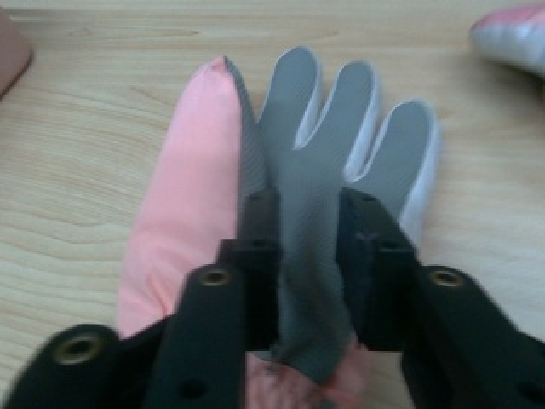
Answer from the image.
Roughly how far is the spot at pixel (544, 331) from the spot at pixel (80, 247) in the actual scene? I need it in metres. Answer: roughly 0.197 m
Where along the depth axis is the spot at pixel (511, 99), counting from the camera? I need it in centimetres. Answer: roughly 18.2 cm
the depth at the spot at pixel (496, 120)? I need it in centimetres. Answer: roughly 17.8 cm
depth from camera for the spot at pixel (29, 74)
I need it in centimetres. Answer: roughly 26.9 cm
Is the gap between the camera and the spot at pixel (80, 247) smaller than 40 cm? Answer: yes
